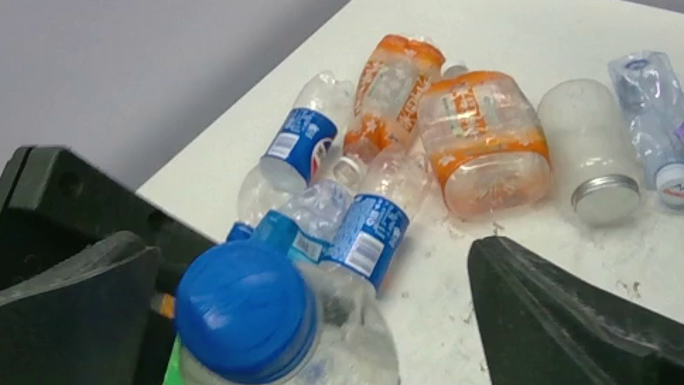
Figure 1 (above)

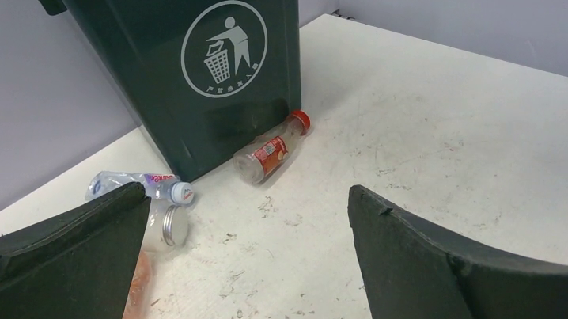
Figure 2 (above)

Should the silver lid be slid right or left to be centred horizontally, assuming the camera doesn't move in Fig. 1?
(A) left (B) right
A
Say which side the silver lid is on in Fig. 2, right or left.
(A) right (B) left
B
